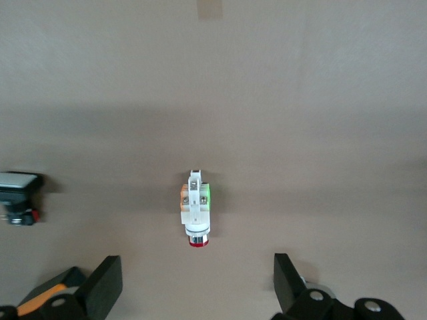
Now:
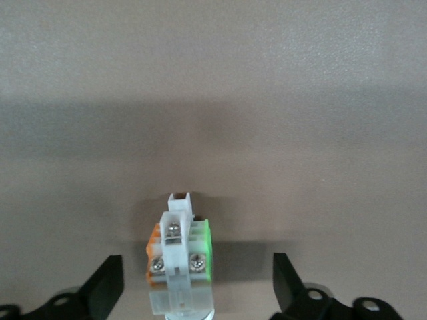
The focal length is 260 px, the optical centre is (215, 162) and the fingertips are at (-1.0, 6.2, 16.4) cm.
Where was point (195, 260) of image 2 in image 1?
[202, 199]
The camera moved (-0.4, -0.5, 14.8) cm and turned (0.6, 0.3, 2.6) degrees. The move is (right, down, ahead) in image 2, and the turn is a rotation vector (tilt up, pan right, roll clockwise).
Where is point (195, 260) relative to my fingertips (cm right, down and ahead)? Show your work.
Match in image 1: (202, 199)
Lens distortion: small
Without the rotation = (202, 199) rotated by (-0.6, -0.3, -2.6) degrees = (202, 202)
Disparity in y = 202 − 260 = -58 px
Pixels from centre = 202 − 162 = 40 px
Depth = (focal length × move down − pixels from centre × move ahead) / disparity = (260 × (-0.5) − 40 × 14.8) / (-58) = (-130 − 592) / (-58) = -722 / (-58) = 12.4 cm
Right of the camera = (x − centre x) × depth / focal length = (195 − 215) × 12.4 / 260 = -1.0 cm
Down from the camera = (y − centre y) × depth / focal length = (260 − 162) × 12.4 / 260 = 4.7 cm
From the fingertips = (right, down, depth) − fingertips = (-1.0, 4.7, 12.4) − (-1.0, 6.2, 16.4) = (0.0, -1.5, -4.0) cm
Is that point where the fingertips would close? no
